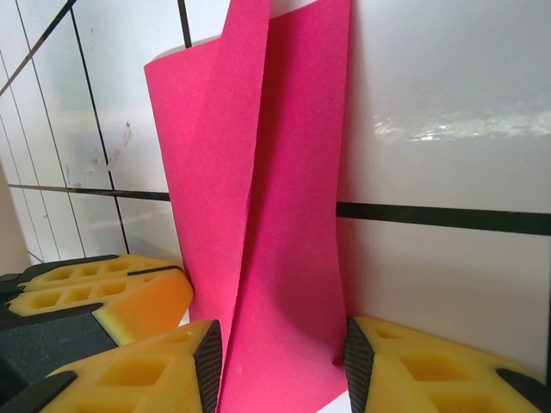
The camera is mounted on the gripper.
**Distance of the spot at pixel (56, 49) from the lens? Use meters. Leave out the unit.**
0.205

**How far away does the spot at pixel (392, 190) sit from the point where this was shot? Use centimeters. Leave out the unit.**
7.6

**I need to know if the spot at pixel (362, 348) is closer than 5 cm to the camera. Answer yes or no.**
No

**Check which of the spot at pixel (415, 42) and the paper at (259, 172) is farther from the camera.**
paper at (259, 172)

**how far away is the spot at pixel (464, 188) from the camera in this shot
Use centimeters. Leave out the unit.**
6.5

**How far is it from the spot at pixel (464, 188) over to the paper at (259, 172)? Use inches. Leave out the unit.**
2.1

